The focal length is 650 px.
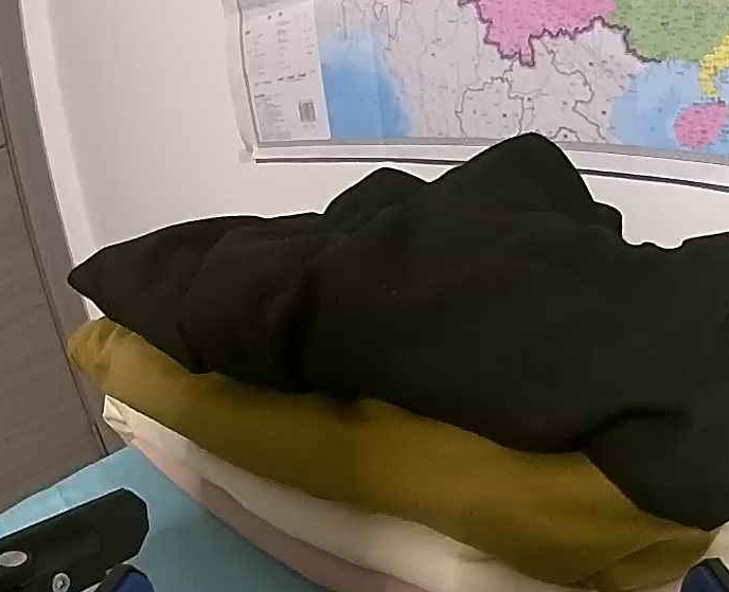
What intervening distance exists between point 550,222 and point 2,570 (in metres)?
0.250

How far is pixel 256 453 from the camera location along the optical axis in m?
0.282

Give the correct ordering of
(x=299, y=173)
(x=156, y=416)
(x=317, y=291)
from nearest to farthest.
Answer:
(x=317, y=291)
(x=156, y=416)
(x=299, y=173)

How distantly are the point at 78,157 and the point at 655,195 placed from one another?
3.922ft

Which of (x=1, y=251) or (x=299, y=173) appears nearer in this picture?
(x=299, y=173)

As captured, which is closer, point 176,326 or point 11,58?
point 176,326

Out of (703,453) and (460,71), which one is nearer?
(703,453)

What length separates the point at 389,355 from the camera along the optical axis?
235mm

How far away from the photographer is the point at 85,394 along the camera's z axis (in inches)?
55.70

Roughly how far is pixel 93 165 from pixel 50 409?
0.567 meters

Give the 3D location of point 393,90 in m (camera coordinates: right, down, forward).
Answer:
(0.023, -0.178, 0.545)

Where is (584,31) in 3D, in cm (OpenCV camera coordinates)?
(14.1, -18.0, 39.3)

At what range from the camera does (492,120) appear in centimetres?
47.7

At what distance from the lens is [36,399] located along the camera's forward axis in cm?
134.1

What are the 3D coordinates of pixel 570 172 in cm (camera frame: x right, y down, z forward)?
(12.0, -7.6, 37.1)

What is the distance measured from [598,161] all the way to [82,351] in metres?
0.415

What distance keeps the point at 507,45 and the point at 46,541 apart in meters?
0.431

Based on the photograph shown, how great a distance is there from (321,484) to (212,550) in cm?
12.0

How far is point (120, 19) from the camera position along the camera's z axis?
921 millimetres

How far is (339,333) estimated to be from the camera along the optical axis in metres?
0.252

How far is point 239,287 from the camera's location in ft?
1.028

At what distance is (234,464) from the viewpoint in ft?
0.980

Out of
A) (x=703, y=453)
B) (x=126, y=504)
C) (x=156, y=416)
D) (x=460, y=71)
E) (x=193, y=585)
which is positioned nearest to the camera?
(x=126, y=504)
